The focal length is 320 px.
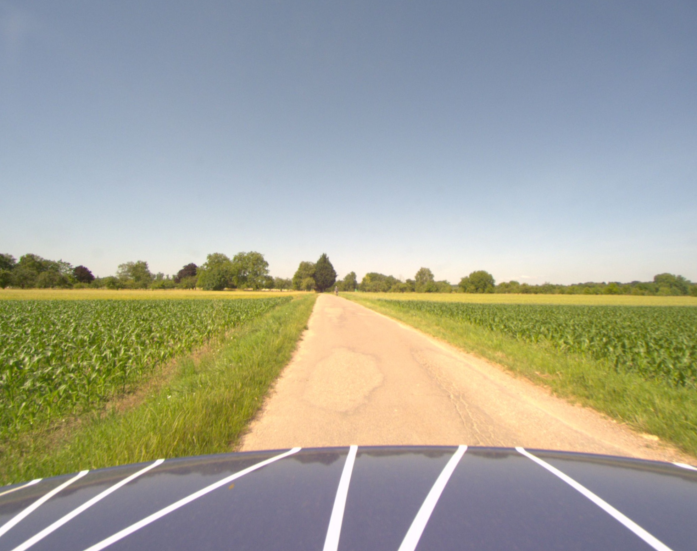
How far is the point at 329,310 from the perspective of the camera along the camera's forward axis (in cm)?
1987

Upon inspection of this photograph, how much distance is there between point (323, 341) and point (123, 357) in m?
4.59

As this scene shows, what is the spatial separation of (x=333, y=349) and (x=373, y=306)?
13711 millimetres

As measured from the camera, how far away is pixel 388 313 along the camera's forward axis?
54.9 feet

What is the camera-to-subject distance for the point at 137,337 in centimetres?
830

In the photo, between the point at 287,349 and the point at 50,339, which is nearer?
the point at 287,349

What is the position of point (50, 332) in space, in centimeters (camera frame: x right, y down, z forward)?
(-904, 176, 995)

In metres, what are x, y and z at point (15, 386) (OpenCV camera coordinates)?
(-5.06, 1.69, 4.97)

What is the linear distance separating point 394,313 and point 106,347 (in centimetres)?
1168

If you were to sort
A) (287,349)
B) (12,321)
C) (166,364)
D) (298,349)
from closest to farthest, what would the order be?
(166,364), (287,349), (298,349), (12,321)

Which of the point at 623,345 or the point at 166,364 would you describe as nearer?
the point at 166,364

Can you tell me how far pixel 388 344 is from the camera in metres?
8.64

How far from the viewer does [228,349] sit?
7.38m

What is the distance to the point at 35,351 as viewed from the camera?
758cm

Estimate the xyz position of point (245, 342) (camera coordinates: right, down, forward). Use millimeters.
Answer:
(-2513, 1657, 7944)

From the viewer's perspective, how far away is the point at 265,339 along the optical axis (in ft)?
22.8

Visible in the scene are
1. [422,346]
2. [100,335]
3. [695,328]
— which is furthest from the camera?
[695,328]

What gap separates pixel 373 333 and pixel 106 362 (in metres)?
6.92

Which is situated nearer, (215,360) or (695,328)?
(215,360)

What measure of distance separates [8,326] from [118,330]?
4069 millimetres

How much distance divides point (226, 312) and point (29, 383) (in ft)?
42.8

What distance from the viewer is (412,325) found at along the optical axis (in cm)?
1205

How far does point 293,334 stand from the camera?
9047mm
